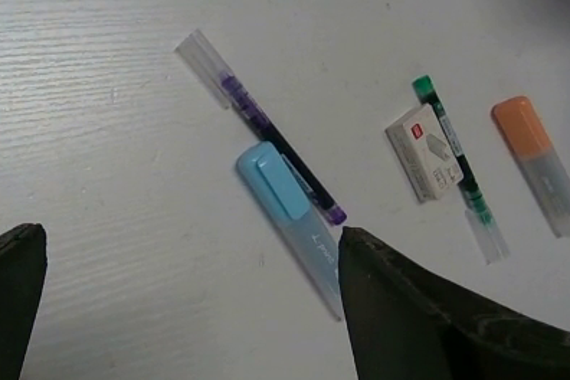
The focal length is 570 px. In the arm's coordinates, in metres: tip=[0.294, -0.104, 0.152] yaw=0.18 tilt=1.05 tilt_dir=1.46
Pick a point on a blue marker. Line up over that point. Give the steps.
Blue marker: pixel (264, 169)
Going straight down, the gripper lands at: (70, 234)
Gap right in the image ~ 0.099 m
Gap up in the image ~ 0.036 m
Image right, in the arm's axes = (cos(yaw), sin(yaw)) = (cos(0.18), sin(0.18)) = (0.984, 0.179)
Image up, in the arm's axes = (-sin(yaw), cos(yaw)) = (-0.179, 0.984)
Move = gap right * image right + gap up * image up = 0.099 * (0.984, 0.179) + 0.036 * (-0.179, 0.984) = (0.091, 0.053) m
Target = tip + move = (0.294, -0.104) + (0.091, 0.053) = (0.385, -0.051) m
Distance to move = sqrt(0.091**2 + 0.053**2) = 0.105 m
Lined up before moving (within 0.02 m)? 0.105 >= 0.02, so no
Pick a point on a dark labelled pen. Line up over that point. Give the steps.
Dark labelled pen: pixel (196, 48)
Going straight down, the gripper lands at: (70, 234)
Gap right in the image ~ 0.064 m
Gap up in the image ~ 0.102 m
Image right, in the arm's axes = (cos(yaw), sin(yaw)) = (cos(0.18), sin(0.18)) = (0.984, 0.179)
Image up, in the arm's axes = (-sin(yaw), cos(yaw)) = (-0.179, 0.984)
Move = gap right * image right + gap up * image up = 0.064 * (0.984, 0.179) + 0.102 * (-0.179, 0.984) = (0.045, 0.112) m
Target = tip + move = (0.294, -0.104) + (0.045, 0.112) = (0.339, 0.008) m
Distance to move = sqrt(0.045**2 + 0.112**2) = 0.121 m
Lined up before moving (within 0.02 m)? 0.121 >= 0.02, so no
